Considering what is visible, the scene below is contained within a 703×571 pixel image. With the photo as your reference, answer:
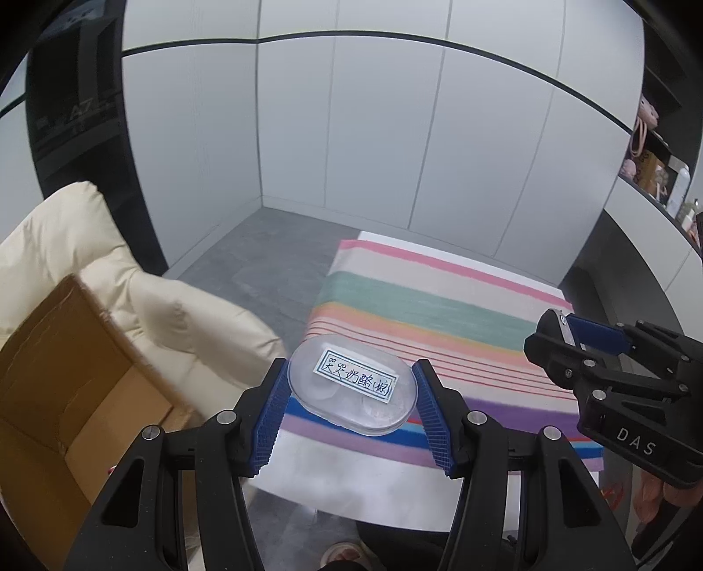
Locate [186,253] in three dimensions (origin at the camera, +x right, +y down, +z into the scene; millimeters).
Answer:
(-769, -205, 1103)

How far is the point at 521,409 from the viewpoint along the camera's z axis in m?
0.33

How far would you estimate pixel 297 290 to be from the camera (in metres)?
1.10

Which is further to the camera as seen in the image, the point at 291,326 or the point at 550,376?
the point at 291,326

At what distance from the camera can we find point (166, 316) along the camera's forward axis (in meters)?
0.35

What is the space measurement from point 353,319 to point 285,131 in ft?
3.96

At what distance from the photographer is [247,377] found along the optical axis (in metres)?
0.36

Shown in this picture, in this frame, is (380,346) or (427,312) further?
(427,312)

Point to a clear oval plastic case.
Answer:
[352,384]

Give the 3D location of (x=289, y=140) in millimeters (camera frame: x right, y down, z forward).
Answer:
(-310, -807, 1204)

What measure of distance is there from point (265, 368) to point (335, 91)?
1.19 m

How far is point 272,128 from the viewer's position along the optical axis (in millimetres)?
1176

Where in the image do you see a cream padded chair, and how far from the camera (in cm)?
(145, 290), 35.0 cm

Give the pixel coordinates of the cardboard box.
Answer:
[66, 374]

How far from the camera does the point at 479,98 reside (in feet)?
2.51

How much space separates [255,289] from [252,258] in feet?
0.70

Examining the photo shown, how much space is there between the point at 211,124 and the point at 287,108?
15.24 inches

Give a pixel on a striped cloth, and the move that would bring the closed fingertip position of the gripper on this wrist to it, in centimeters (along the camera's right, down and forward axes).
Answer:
[440,316], offset (15.7, 0.0, 31.7)

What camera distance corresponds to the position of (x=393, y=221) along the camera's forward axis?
4.356ft

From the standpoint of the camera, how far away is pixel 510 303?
19.20 inches

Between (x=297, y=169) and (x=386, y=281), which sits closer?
(x=386, y=281)
